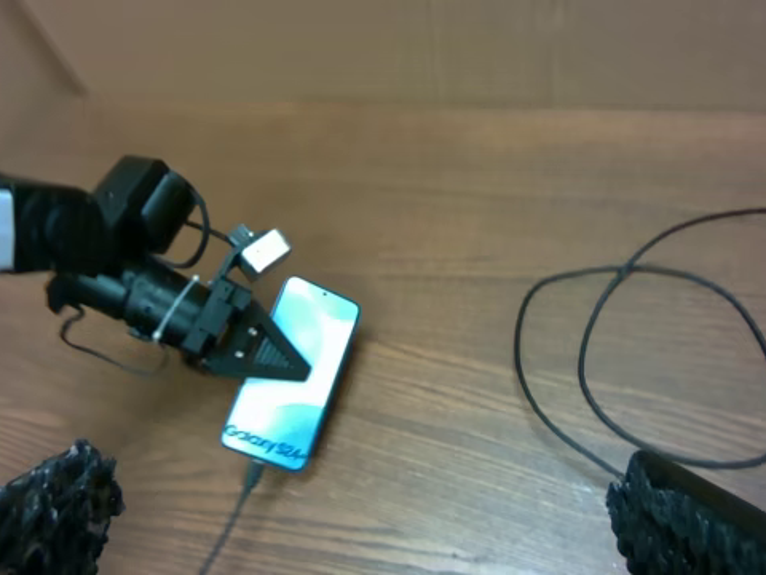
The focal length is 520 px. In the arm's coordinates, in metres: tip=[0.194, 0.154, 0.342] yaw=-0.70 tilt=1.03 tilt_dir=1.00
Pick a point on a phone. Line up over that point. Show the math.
Phone: pixel (280, 408)
Spot straight below the gripper: below the image
Gap right in the image ≈ -0.143 m
Gap up in the image ≈ 0.132 m
Image right, in the arm's axes = (cos(yaw), sin(yaw)) = (cos(-0.70), sin(-0.70)) = (0.765, -0.644)
Image up, in the arm's axes = (-sin(yaw), cos(yaw)) = (0.644, 0.765)
Move = gap right × image right + gap up × image up = -0.143 × (0.765, -0.644) + 0.132 × (0.644, 0.765) = (-0.024, 0.193) m
Goal = tip + move = (0.194, 0.154) + (-0.024, 0.193) = (0.170, 0.347) m
Length of the move = √((-0.024)² + 0.193²) = 0.194 m
Already lined up (within 0.02 m)? 0.194 ≥ 0.02, so no
